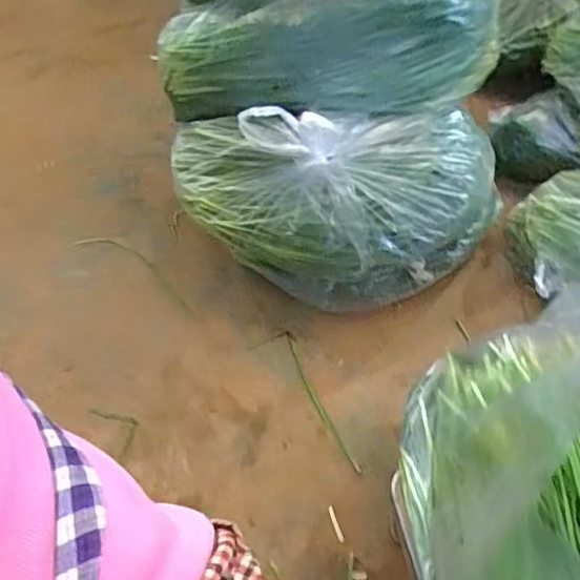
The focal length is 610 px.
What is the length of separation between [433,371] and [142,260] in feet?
1.721

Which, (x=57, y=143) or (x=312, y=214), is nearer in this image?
(x=312, y=214)

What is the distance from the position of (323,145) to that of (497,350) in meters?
0.345

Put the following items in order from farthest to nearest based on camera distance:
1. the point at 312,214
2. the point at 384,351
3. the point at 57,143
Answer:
the point at 57,143 → the point at 384,351 → the point at 312,214

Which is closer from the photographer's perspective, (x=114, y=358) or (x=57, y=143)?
(x=114, y=358)

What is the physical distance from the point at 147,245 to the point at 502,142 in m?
0.630

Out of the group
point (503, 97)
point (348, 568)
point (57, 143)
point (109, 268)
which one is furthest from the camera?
point (57, 143)

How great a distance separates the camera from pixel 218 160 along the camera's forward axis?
855 millimetres

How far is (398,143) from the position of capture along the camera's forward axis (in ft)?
2.657

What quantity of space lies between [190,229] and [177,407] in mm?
341

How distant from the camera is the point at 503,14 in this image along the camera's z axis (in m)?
1.107

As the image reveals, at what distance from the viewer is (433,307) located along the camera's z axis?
3.036ft

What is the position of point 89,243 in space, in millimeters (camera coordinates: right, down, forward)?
(-354, -83, 1071)

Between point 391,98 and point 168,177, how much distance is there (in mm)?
544

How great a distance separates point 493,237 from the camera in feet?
3.256

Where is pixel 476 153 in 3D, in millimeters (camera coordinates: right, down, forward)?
(252, -184, 821)

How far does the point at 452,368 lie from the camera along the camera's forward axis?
27.91 inches

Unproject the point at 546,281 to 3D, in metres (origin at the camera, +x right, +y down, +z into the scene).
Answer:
(0.371, -0.013, 0.875)

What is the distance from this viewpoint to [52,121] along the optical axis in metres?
1.413

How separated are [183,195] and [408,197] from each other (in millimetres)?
316

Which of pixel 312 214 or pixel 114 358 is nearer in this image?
pixel 312 214

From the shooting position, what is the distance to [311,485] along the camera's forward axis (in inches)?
30.63

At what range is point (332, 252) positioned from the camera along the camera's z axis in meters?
0.816
